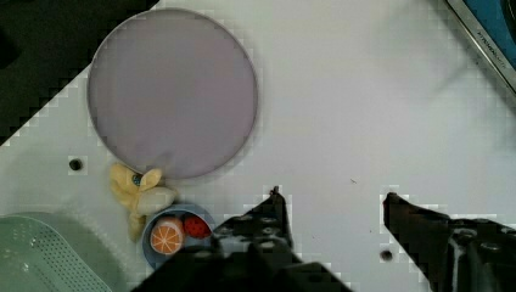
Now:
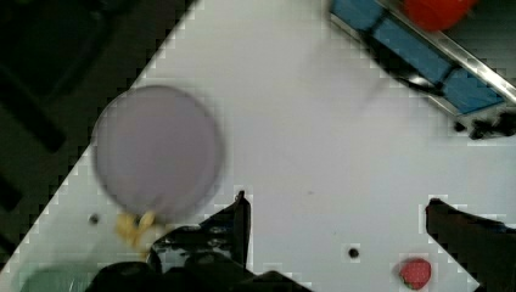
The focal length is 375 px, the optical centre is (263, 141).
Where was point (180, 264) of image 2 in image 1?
on the gripper
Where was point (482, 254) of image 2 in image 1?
on the gripper
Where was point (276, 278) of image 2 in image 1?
on the gripper
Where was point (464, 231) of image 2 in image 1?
on the gripper
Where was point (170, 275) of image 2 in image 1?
on the gripper
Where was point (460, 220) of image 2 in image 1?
on the gripper
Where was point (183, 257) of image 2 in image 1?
on the gripper
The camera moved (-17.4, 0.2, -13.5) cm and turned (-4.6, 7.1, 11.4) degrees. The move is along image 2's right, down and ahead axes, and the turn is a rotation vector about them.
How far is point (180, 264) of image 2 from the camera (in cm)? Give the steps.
In image 1: it moves with the camera, so can't triangulate
Depth ~ 10.5 cm
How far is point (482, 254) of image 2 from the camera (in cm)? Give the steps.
In image 1: it moves with the camera, so can't triangulate
Depth ~ 13.0 cm
